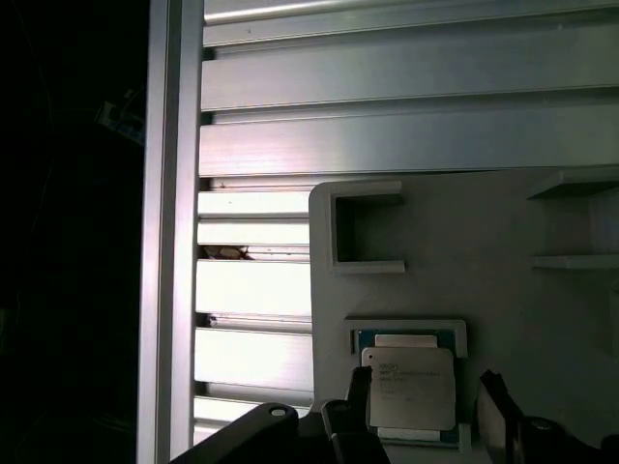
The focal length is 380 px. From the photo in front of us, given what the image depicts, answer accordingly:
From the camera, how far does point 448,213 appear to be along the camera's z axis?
18.5 centimetres

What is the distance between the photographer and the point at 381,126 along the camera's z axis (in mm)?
200

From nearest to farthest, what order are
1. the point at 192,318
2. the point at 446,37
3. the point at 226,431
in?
the point at 226,431 → the point at 446,37 → the point at 192,318

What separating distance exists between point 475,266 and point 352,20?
0.477 ft

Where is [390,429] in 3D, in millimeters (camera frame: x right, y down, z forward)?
(37, 86, 173)

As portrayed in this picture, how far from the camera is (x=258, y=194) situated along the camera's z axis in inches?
8.50

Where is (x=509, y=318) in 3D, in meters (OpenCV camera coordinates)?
(0.093, 0.037, 0.176)

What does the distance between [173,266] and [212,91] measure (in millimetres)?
106

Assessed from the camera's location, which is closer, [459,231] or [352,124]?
[459,231]

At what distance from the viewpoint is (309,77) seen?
212 mm

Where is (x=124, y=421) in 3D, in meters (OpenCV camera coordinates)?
(-0.581, 0.579, 1.202)

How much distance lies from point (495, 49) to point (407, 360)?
157 mm

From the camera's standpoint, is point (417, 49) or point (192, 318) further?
point (192, 318)

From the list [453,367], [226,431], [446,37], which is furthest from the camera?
[446,37]

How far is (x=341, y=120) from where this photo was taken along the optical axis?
0.206 meters

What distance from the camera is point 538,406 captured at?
0.560 feet

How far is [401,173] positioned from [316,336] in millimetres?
94

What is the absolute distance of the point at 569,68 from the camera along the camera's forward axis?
17.9 cm

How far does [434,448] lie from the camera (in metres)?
0.175

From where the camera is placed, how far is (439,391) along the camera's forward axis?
0.165 metres

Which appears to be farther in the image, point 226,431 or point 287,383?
point 287,383

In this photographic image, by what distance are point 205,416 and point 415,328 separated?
0.422 ft

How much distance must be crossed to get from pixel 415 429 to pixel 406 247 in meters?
0.082
